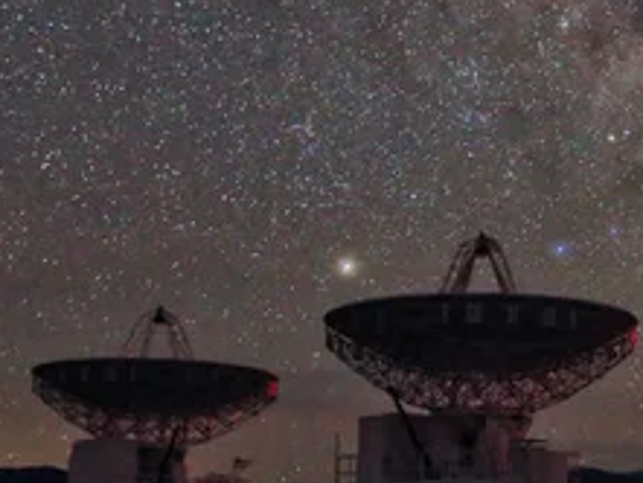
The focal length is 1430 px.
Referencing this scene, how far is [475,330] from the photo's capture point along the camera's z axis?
139 feet

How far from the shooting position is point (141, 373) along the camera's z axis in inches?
2161

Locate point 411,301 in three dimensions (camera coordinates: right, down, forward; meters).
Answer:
(2.67, 1.78, 42.56)

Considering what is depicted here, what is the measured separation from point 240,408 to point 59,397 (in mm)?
6822

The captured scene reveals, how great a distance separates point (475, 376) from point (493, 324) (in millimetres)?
3085

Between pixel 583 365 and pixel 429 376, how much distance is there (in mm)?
4825

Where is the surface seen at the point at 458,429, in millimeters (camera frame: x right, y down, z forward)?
(4309, 5954, 45262)

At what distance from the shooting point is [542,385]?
44.7 meters

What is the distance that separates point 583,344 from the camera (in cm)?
4322

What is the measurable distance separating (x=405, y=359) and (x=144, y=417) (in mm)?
16873

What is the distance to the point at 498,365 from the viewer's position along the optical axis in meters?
44.0

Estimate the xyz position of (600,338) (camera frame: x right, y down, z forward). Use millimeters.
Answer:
(8526, 3010, 43325)

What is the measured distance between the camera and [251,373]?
186 ft

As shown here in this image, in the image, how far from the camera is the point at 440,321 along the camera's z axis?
42.4 m

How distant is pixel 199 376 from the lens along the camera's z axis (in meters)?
55.5

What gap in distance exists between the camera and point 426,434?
45.4 m
